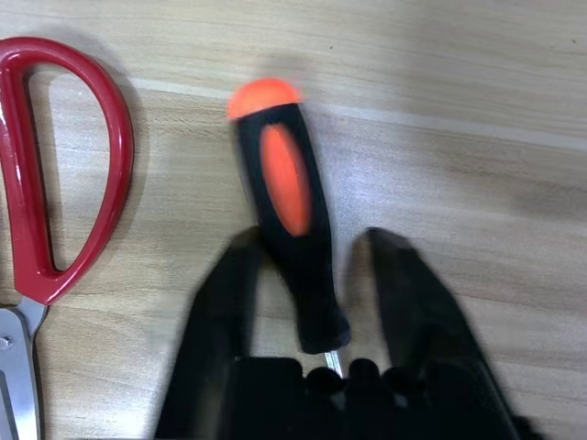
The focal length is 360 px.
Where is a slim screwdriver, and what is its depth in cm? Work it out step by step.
Pixel: (289, 248)
Endpoints: (256, 79), (325, 351)
Size in the image = sqrt((325 - 256)^2 + (351 - 79)^2) = 281 px
Physical size: about 8.2 cm
Distance from the camera = focal length * physical size / size in the image = 360 * 8.2 / 281 = 10.5 cm
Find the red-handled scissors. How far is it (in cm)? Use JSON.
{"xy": [55, 175], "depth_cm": 11.9}
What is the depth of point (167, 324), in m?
0.12
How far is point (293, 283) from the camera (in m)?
0.11
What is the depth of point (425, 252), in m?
0.12
